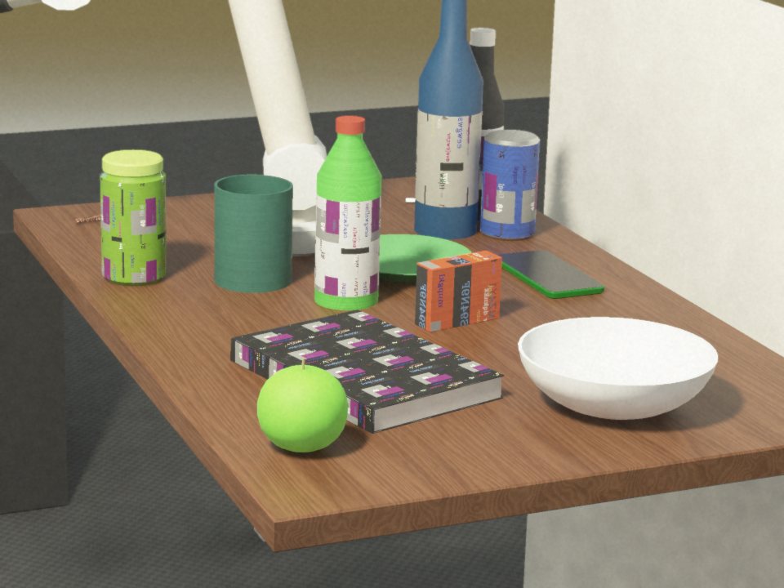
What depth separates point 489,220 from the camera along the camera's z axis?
2.434 m

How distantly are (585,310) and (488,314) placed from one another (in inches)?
4.53

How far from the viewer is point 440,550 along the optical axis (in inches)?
147.91

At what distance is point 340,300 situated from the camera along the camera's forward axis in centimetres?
217.5

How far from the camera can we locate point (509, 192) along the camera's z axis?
241.3cm

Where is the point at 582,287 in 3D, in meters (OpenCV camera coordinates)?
(0.210, -0.008, 2.250)

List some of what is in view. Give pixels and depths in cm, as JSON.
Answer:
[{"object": "bowl", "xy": [616, 363], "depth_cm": 199.9}, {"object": "bottle", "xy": [348, 222], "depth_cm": 214.7}]

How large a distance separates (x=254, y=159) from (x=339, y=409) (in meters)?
4.647

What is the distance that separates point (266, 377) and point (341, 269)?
0.227 meters

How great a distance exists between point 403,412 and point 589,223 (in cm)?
87.9

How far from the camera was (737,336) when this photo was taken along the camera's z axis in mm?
2132

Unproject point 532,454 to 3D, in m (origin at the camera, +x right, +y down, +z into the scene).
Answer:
(0.125, 0.143, 1.817)

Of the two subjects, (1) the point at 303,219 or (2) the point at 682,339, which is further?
(1) the point at 303,219

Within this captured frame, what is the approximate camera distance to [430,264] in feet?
6.934

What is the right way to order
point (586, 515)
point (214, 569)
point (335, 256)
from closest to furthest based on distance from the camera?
point (335, 256), point (586, 515), point (214, 569)

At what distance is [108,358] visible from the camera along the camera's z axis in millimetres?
4660

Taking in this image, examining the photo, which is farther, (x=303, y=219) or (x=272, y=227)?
(x=303, y=219)

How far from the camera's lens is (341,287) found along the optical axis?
85.43 inches
